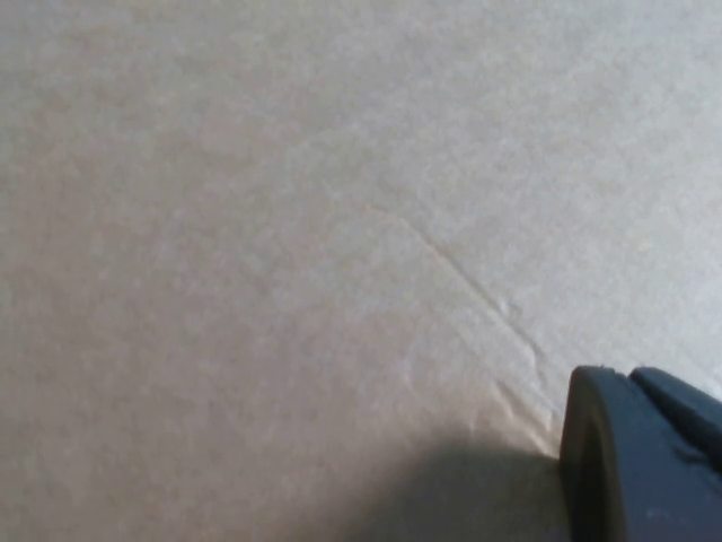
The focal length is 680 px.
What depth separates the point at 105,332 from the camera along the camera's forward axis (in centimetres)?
15.0

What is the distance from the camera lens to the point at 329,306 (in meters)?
0.167

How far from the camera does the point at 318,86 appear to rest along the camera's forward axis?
0.206 m

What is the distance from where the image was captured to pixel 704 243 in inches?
8.24

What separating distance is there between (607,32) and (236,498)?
0.714 feet

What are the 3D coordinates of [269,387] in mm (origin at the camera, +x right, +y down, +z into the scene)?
(-19, 24, 153)

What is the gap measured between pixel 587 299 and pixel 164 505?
0.393ft

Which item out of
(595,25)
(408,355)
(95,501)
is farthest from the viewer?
(595,25)

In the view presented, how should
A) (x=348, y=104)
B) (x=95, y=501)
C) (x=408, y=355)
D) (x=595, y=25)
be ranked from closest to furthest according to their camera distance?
(x=95, y=501) → (x=408, y=355) → (x=348, y=104) → (x=595, y=25)

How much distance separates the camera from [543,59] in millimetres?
240

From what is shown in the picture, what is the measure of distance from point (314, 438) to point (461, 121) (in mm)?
114

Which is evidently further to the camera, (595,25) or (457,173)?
(595,25)

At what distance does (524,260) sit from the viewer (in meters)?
0.189

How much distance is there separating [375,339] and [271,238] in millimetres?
37

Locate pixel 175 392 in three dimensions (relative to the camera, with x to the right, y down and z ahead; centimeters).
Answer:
(-3.8, 2.4, 14.7)

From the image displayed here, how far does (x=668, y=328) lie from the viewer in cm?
18.9

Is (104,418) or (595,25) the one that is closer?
(104,418)

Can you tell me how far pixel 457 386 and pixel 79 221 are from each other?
0.098 metres

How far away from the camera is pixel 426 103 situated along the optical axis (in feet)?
0.701

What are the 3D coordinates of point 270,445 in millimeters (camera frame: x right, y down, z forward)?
(-18, 35, 146)

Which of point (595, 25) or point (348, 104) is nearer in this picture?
point (348, 104)

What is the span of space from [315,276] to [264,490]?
5.4cm

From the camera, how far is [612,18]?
0.265 metres
